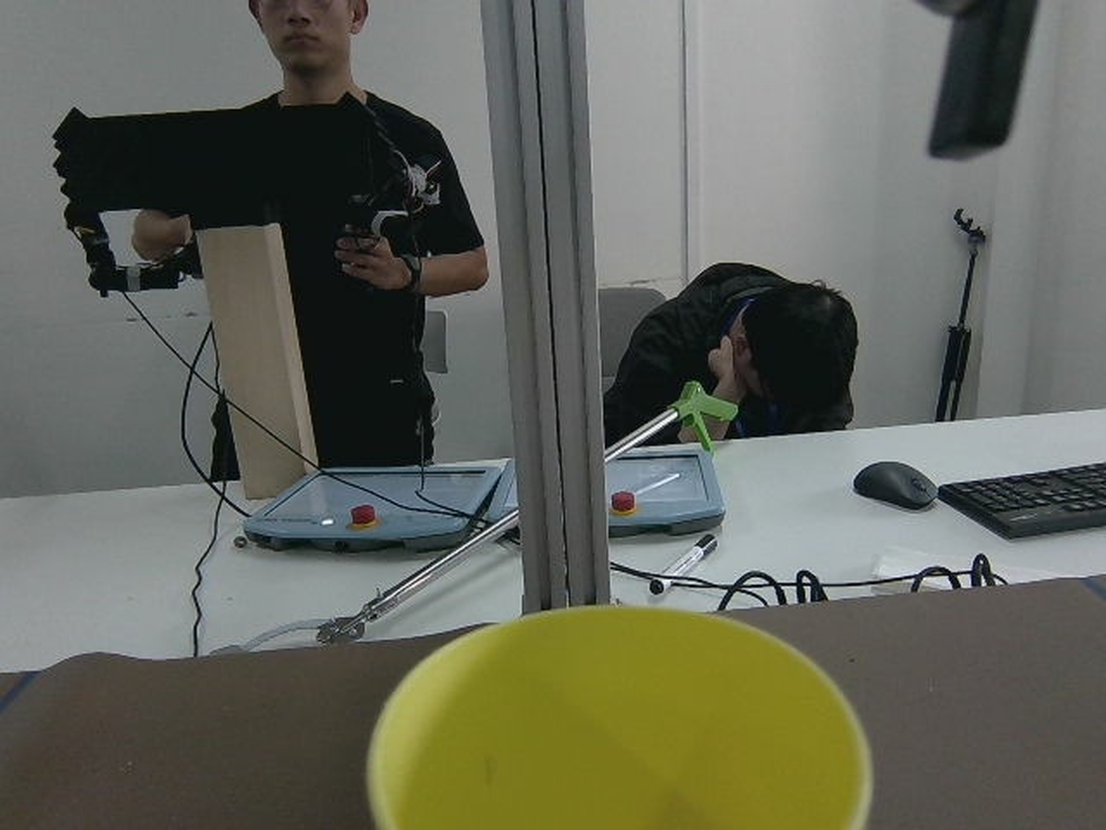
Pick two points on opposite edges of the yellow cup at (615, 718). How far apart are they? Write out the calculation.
Physical size ≈ 7.8 cm
Edge pixels: (381, 718), (856, 718)
Size in the image = 856 − 381 = 475 px
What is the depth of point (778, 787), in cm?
14.0
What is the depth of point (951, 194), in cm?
249.6
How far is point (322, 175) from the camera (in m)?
1.087
